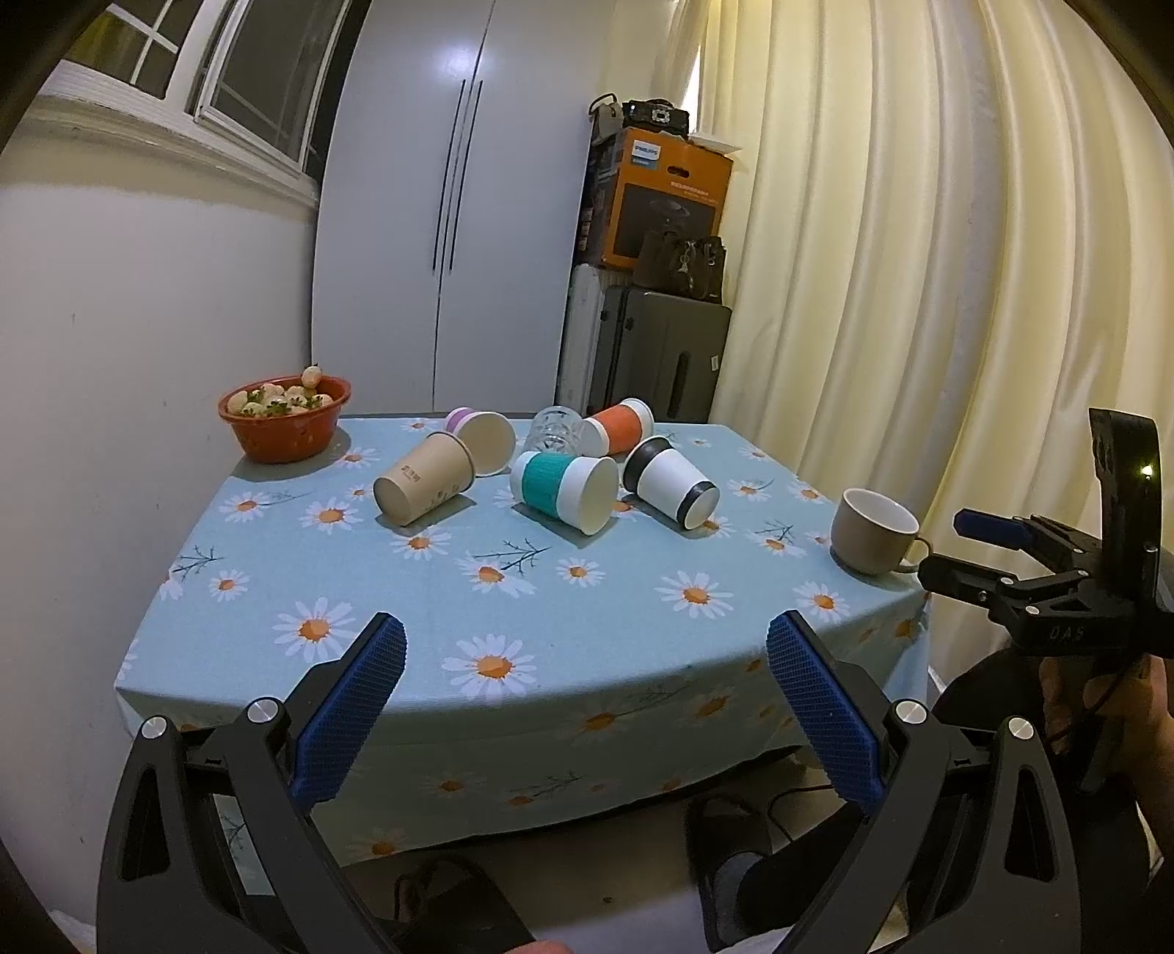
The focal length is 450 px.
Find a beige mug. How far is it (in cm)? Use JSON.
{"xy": [874, 531], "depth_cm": 39.9}
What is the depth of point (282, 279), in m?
1.093
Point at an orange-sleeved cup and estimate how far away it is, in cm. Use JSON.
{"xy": [617, 428], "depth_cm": 59.0}
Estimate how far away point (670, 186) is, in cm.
130.5
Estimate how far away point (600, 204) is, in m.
1.419
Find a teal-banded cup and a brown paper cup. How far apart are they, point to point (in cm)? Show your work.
Teal-banded cup: pixel (577, 492), depth ≈ 40.4 cm
Brown paper cup: pixel (425, 478), depth ≈ 39.6 cm
Difference across the image ≈ 13.9 cm
Depth difference = 40.4 − 39.6 = 0.8 cm
Total distance = √(difference across the image² + depth difference²) = √(13.9² + 0.8²) = 13.9 cm
